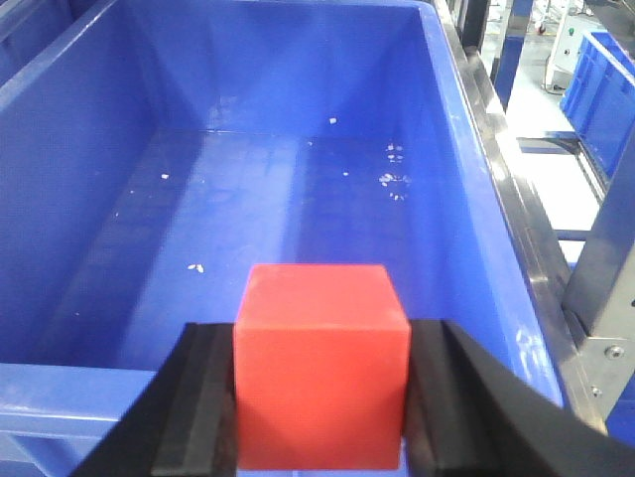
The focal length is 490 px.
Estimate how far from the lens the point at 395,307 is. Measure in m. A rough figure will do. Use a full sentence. From the lens, the point at 395,307 is about 0.10 meters away.
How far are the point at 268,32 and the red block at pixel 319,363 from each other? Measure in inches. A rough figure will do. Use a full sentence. Taking depth into account, the point at 268,32 and the red block at pixel 319,363 are 20 inches apart.
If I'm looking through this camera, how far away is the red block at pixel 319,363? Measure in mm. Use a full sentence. The distance between the lens and the red block at pixel 319,363 is 95 millimeters.
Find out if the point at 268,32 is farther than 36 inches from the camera no
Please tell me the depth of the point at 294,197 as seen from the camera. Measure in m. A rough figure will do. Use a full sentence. The z-distance from the camera to the point at 294,197 is 0.54 meters.
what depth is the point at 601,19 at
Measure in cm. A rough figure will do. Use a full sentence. Looking through the camera, the point at 601,19 is about 56 centimeters away.
